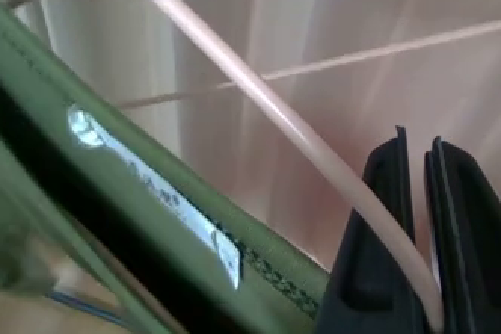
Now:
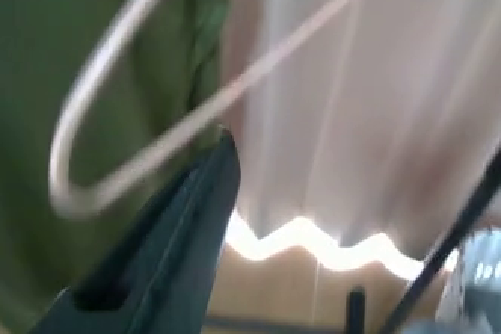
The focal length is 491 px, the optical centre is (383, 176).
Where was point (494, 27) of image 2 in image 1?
out of view
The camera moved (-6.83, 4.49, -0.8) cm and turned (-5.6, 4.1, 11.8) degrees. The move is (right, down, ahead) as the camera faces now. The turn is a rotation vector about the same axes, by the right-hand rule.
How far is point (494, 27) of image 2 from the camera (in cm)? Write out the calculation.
Match in image 1: out of view, so can't triangulate
Depth by eye ≈ 72.1 cm
